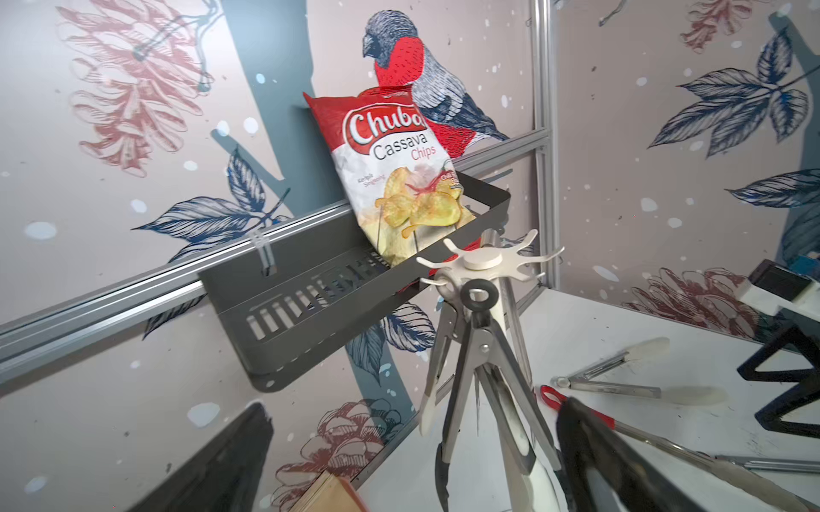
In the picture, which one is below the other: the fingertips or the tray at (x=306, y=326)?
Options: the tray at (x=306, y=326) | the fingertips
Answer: the fingertips
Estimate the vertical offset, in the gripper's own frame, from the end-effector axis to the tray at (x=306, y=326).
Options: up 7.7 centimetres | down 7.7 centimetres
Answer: down 7.7 centimetres
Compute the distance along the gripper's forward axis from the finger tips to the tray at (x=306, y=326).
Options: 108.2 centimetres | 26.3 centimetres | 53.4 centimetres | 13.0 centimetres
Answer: 13.0 centimetres
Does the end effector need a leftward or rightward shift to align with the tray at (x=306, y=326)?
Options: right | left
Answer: left
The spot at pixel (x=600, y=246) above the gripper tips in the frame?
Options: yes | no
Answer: yes
